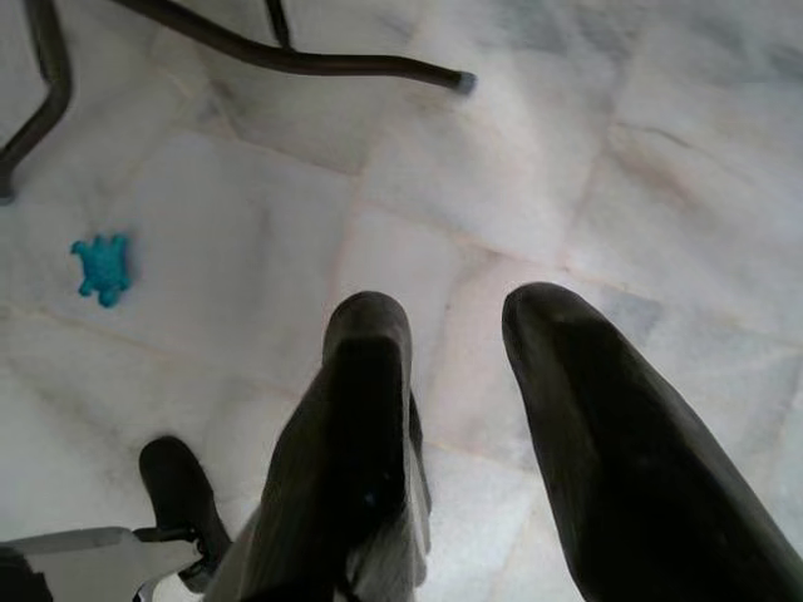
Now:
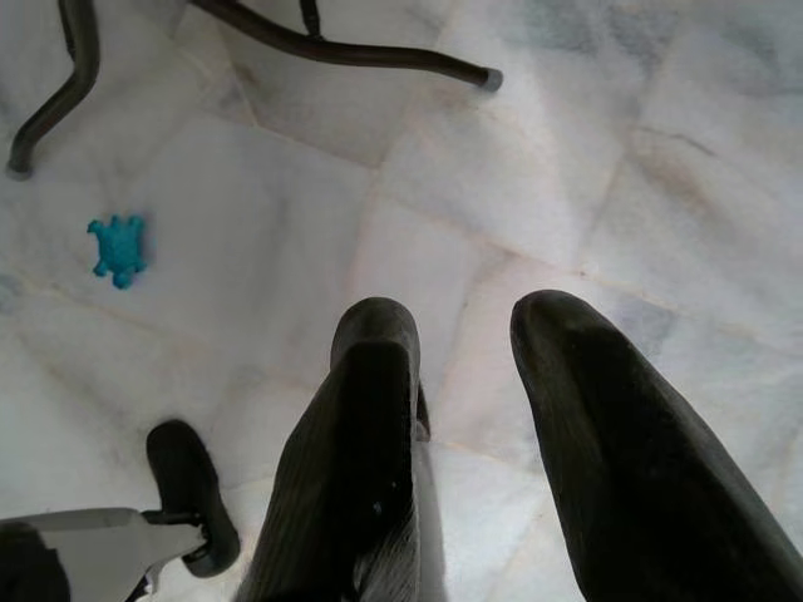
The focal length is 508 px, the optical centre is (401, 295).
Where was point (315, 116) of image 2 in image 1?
[293, 126]
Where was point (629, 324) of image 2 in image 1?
[614, 316]
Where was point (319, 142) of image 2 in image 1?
[298, 152]
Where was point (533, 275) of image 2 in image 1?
[517, 273]
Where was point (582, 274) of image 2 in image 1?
[566, 269]
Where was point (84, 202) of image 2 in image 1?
[67, 223]
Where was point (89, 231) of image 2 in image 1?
[73, 252]
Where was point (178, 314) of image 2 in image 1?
[166, 329]
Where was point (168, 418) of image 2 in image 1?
[160, 434]
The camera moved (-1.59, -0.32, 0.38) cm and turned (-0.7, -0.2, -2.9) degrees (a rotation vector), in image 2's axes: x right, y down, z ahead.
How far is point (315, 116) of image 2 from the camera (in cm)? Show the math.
Same point in image 1: (293, 126)
Lens distortion: small
Without the rotation = (293, 126) rotated by (0.7, 0.2, 2.9) degrees = (303, 114)
Disparity in x = 303 - 315 = -12 px
Pixels from centre = 303 - 401 = -98 px
Depth = (focal length * move right - pixels from centre * move ahead) / disparity = (508 * (-1.59) - (-98) * 0.38) / (-12) = (-807.72 - (-37.24)) / (-12) = -770.48 / (-12) = 64.2 cm
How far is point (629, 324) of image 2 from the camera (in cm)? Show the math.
Same point in image 1: (614, 316)
Lens distortion: small
Without the rotation = (614, 316) rotated by (0.7, 0.2, 2.9) degrees = (615, 321)
Disparity in x = 615 - 629 = -14 px
Pixels from centre = 615 - 401 = 214 px
Depth = (focal length * move right - pixels from centre * move ahead) / disparity = (508 * (-1.59) - 214 * 0.38) / (-14) = (-807.72 - 81.32) / (-14) = -889.04 / (-14) = 63.5 cm
